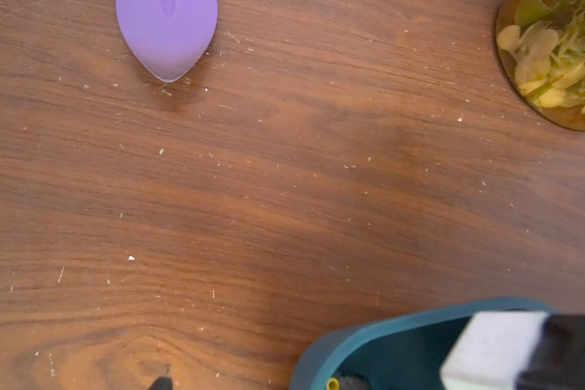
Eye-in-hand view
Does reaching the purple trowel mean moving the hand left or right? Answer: Left, no doubt.
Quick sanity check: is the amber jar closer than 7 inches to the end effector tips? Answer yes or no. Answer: no
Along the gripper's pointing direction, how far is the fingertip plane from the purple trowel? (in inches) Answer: 7.5 inches.
